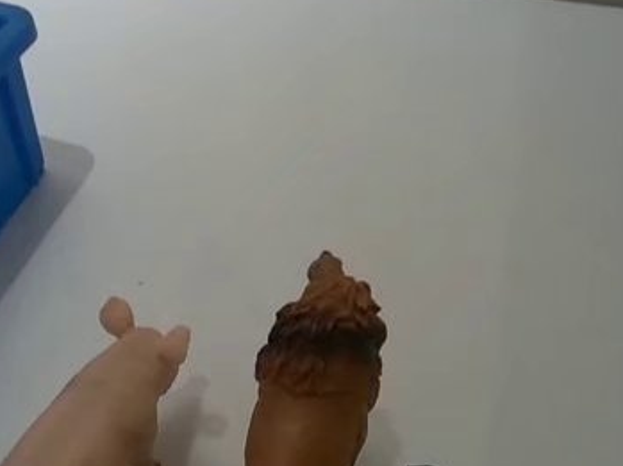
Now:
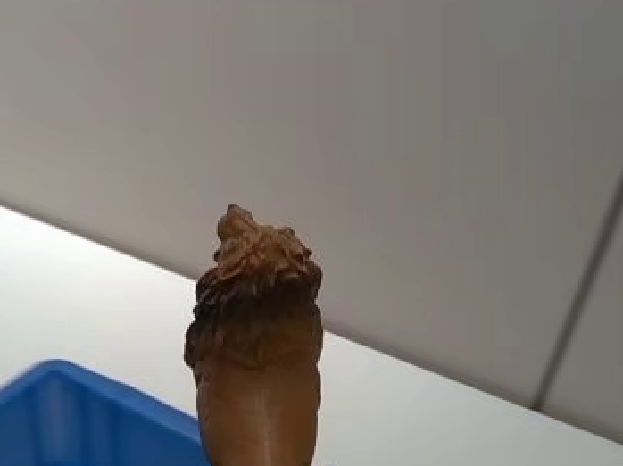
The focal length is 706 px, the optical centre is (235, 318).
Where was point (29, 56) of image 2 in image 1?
out of view
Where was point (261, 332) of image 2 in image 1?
moved
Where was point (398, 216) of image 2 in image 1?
out of view
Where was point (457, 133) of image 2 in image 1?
out of view
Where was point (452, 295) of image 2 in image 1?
out of view
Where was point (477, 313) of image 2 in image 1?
out of view
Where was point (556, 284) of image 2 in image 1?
out of view
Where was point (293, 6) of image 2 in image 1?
out of view
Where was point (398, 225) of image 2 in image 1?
out of view
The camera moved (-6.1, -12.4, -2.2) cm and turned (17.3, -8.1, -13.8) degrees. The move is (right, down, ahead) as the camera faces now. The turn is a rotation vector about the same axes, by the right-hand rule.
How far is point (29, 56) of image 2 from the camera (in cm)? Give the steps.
In image 1: out of view, so can't triangulate
Depth: about 60.7 cm
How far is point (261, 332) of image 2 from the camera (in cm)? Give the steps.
In image 1: it moved, so can't triangulate
Depth: about 16.5 cm
